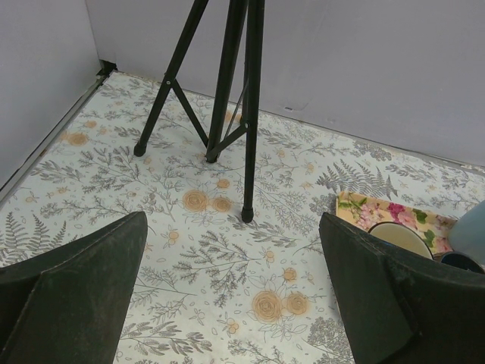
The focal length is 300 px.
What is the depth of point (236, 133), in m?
0.373
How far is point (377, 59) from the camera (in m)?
0.509
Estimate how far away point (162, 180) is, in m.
0.467
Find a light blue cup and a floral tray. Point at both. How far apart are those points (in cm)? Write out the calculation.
Light blue cup: at (467, 234), depth ≈ 45.1 cm
Floral tray: at (364, 211), depth ≈ 49.5 cm
Offset in the image plane ≈ 14.3 cm
Depth offset = 49.5 - 45.1 = 4.4 cm
Straight-line distance = sqrt(offset in the image plane^2 + depth offset^2) = sqrt(14.3^2 + 4.4^2) = 15.0 cm
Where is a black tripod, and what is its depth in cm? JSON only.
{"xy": [236, 18], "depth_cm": 31.2}
